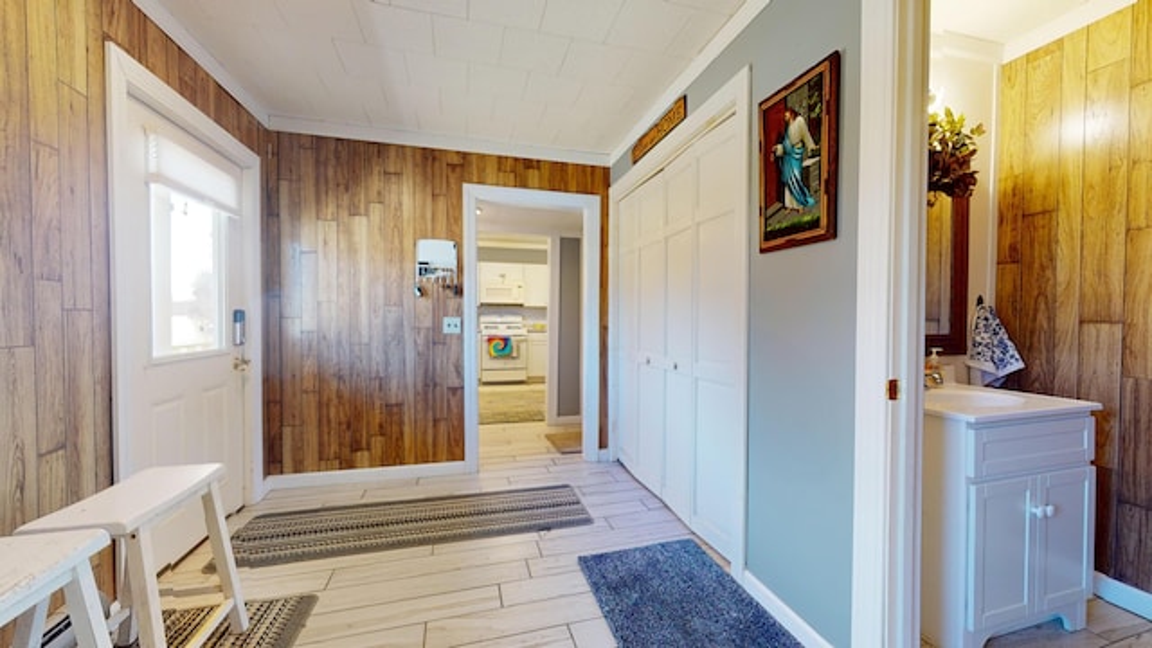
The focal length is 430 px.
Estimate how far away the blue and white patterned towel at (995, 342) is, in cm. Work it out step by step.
Edges: (978, 297), (1019, 371)
Physical span ≈ 40.0 cm
Apparent span = √((1019 - 978)² + (371 - 297)²) = 85 px
Depth = focal length × physical span / apparent span = 430 × 40.0 / 85 = 202.4 cm
